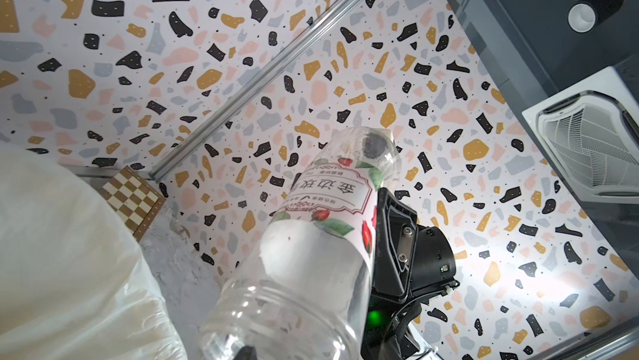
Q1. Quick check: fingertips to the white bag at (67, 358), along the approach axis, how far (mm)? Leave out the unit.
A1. 79

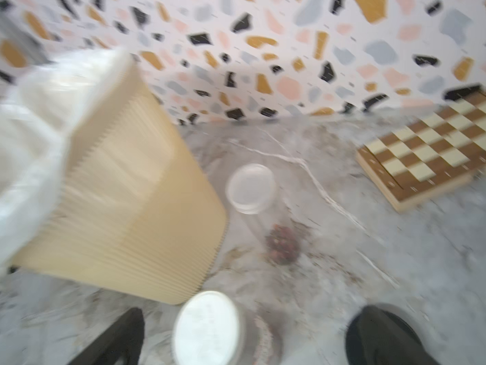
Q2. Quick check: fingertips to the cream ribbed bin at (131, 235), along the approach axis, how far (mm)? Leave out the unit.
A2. 146

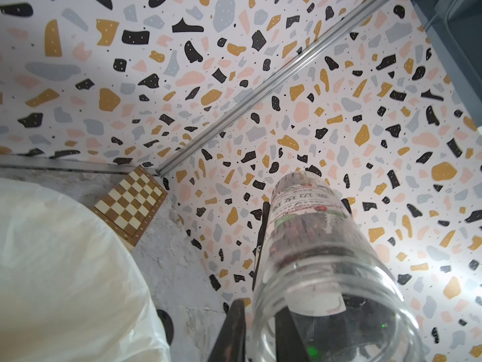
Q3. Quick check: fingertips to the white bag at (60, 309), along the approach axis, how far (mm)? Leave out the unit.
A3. 51

